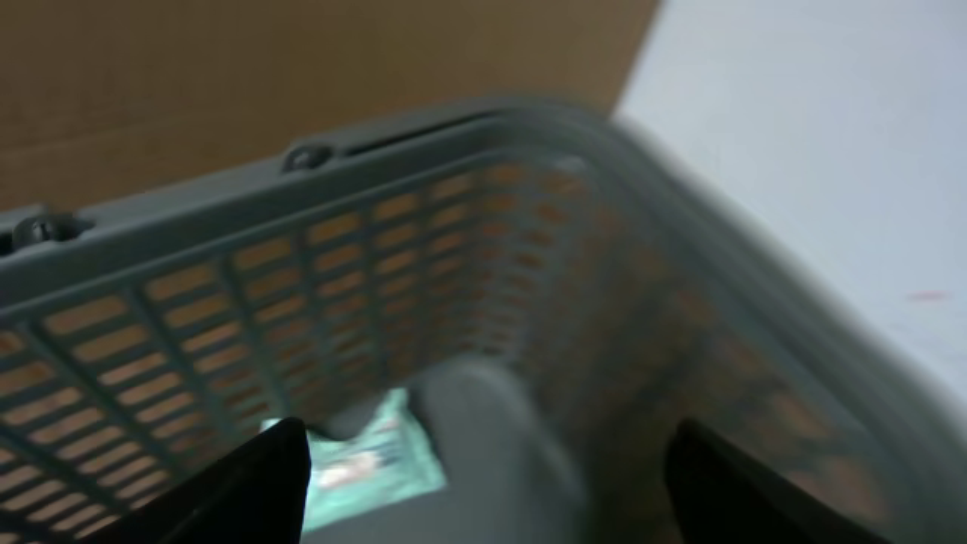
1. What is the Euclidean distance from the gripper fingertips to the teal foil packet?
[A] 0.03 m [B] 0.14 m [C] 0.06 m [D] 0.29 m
[D]
